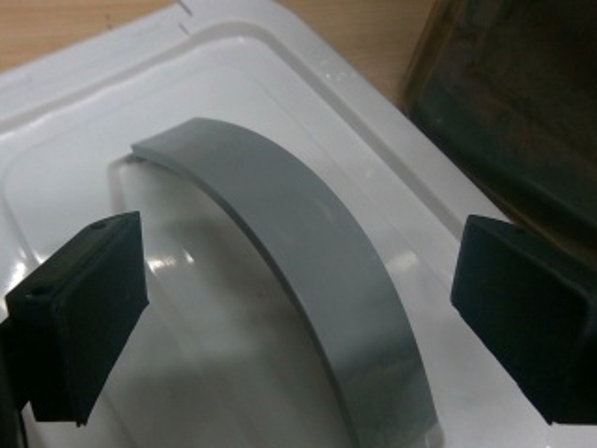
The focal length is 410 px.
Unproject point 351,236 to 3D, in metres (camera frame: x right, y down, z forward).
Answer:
(0.012, 0.003, 0.095)

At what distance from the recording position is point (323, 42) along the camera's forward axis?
0.588ft

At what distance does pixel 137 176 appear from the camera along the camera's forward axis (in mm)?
142

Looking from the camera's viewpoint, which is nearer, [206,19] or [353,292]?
[353,292]

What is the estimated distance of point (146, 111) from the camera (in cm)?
15.4

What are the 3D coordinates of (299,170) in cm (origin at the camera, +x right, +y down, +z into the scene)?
(0.0, -1.3, 10.0)

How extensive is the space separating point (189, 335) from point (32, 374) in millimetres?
64

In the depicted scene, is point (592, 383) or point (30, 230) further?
point (30, 230)

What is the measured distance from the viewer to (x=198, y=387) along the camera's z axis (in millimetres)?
117

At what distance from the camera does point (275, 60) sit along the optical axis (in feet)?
0.575

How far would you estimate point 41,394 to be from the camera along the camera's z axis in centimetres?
6.2

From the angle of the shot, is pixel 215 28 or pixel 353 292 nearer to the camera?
pixel 353 292

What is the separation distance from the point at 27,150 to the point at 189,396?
105 millimetres

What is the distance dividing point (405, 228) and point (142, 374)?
101mm

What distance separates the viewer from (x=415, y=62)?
17.1 cm

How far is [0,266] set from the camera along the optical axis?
121mm

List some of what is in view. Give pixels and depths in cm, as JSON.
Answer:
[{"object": "curved grey handle", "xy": [306, 252], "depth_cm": 8.8}]
